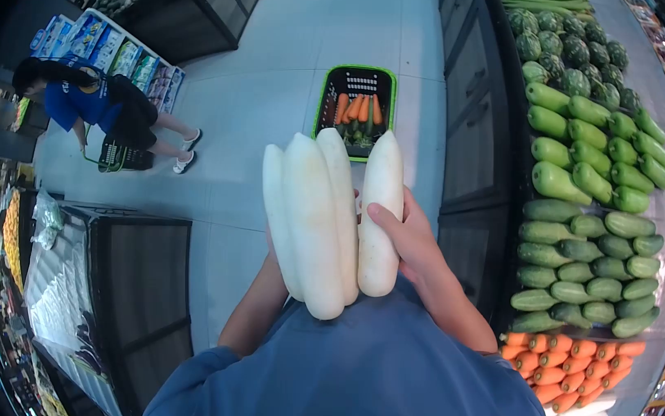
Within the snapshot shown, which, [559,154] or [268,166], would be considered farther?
[559,154]

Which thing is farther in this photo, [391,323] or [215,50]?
[215,50]

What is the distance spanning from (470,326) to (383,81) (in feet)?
4.077

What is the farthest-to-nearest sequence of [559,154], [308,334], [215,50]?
1. [215,50]
2. [559,154]
3. [308,334]

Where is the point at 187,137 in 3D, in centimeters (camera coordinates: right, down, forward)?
(-117.8, -58.2, 174.5)

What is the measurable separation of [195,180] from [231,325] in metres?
1.679

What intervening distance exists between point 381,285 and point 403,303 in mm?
80

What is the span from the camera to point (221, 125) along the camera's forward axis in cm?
173.3

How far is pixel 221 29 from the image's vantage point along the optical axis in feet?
5.375

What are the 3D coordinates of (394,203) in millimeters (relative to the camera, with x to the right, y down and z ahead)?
(85, -7, 336)

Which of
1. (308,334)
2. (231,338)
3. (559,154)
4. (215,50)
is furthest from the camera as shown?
(215,50)

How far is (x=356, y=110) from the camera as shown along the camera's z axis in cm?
133.5

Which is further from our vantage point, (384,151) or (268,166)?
(268,166)

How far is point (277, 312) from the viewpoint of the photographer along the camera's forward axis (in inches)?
16.26

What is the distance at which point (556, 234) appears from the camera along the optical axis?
1.439 ft

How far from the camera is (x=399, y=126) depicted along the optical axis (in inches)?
61.94

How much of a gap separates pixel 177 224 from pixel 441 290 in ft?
6.061

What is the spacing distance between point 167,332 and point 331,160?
76.42 inches

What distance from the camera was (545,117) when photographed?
0.458 m

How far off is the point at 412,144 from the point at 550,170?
113.3 cm

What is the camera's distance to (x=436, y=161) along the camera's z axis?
1454 mm

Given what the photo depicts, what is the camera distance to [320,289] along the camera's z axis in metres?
0.318

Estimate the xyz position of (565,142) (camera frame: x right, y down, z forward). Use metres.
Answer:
(0.634, -0.192, 0.447)
